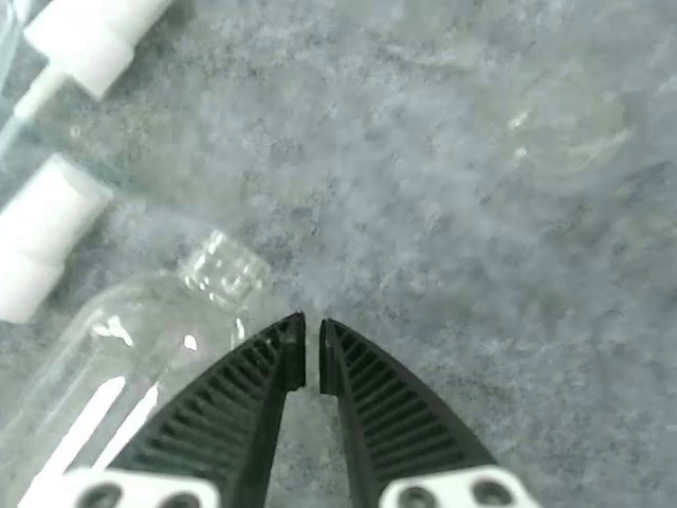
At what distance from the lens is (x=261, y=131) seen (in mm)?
147

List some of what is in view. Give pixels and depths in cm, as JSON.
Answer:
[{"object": "bottle", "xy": [128, 343], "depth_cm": 13.4}]

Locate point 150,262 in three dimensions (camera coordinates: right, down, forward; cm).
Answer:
(-5.9, 0.2, 14.3)

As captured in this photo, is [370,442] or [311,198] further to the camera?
[311,198]

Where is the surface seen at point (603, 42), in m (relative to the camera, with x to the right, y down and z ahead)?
(0.081, -0.067, 0.151)

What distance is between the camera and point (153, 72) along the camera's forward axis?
0.486 feet

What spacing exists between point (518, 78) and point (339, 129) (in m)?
0.06

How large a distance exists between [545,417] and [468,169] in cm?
7.7

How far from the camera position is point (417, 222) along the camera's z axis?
5.73 inches

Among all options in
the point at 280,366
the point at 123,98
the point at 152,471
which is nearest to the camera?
the point at 152,471

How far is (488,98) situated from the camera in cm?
14.9

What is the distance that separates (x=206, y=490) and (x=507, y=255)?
10.6 centimetres

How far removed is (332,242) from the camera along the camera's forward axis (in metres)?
0.14

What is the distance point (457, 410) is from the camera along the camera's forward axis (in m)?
0.14

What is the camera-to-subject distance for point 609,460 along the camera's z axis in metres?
0.14

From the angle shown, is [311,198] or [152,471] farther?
[311,198]

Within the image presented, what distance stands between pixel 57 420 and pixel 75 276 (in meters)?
0.04

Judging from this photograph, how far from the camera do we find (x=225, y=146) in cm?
14.6
